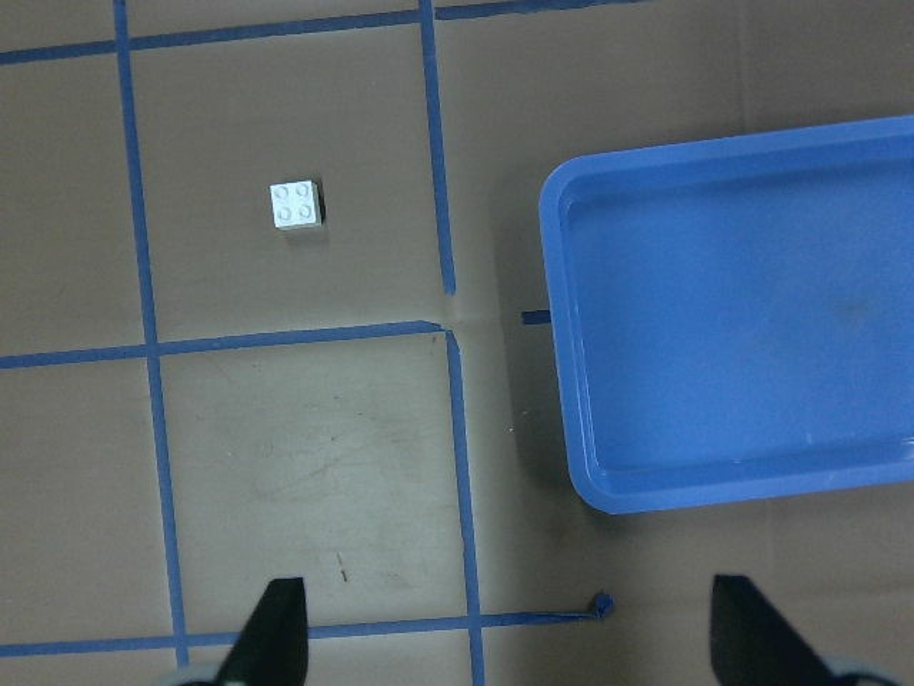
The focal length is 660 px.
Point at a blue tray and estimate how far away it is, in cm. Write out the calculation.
Location: (731, 275)
Edges: (723, 139), (764, 497)
Apparent span = sqrt((764 - 723)**2 + (497 - 139)**2) = 360 px
Real span ~ 26.5 cm
Depth = focal length * real span / apparent span = 660 * 26.5 / 360 = 48.6 cm
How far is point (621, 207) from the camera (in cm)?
51.5
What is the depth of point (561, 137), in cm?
51.7
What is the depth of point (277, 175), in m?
0.527
